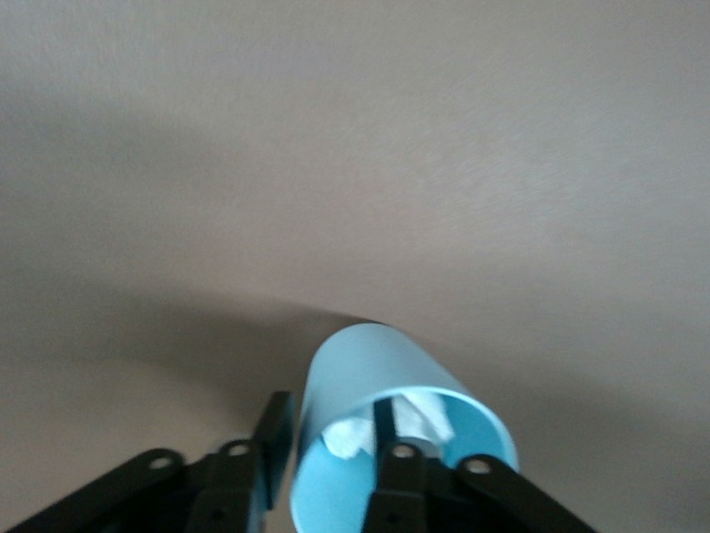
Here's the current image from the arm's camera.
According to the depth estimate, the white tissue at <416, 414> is 162 mm from the camera.
